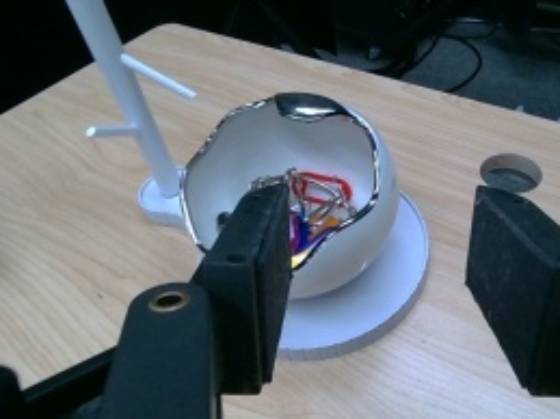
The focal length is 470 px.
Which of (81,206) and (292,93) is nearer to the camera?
(292,93)

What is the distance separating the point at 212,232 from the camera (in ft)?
1.061

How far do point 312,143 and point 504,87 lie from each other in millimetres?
1409

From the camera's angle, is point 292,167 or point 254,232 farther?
point 292,167

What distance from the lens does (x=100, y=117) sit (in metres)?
0.551

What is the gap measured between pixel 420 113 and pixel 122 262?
0.300 metres

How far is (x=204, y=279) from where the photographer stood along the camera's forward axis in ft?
0.253

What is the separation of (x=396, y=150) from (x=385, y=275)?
149mm

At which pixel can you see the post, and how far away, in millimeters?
[117,68], 332 millimeters

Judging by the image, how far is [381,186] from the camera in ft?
0.847

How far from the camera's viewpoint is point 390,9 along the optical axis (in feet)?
5.134

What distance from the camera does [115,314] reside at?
0.355m

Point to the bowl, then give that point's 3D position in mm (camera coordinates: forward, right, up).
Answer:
(360, 234), at (255, 44, -14)

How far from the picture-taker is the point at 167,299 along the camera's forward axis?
0.074 m

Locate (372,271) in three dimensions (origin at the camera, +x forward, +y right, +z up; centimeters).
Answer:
(31.5, 6.4, -4.2)

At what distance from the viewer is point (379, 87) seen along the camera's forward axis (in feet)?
1.613

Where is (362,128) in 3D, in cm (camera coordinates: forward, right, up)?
(27.9, 5.0, 4.9)

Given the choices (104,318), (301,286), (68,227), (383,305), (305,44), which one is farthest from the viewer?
(305,44)

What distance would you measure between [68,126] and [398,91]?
36.5cm
